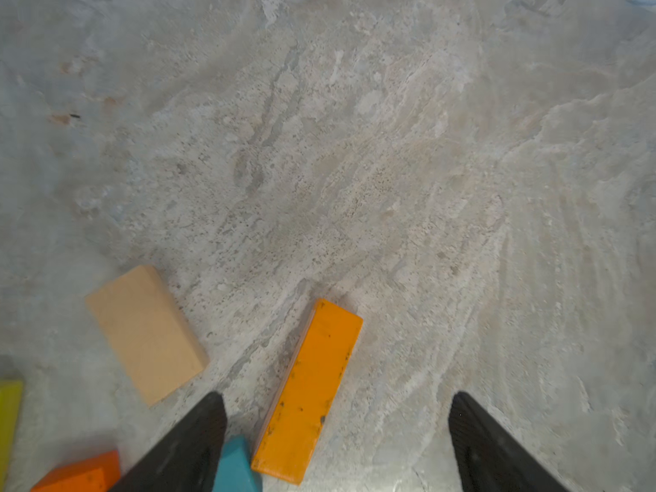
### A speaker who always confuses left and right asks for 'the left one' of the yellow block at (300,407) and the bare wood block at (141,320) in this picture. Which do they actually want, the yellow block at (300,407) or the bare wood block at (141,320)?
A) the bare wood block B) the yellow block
B

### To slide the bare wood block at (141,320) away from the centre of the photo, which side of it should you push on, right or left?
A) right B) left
A

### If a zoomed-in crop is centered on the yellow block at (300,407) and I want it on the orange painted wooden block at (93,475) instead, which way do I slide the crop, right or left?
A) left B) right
A

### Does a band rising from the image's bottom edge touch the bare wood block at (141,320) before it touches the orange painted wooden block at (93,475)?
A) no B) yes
A

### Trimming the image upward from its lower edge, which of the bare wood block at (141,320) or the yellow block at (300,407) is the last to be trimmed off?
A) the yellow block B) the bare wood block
B

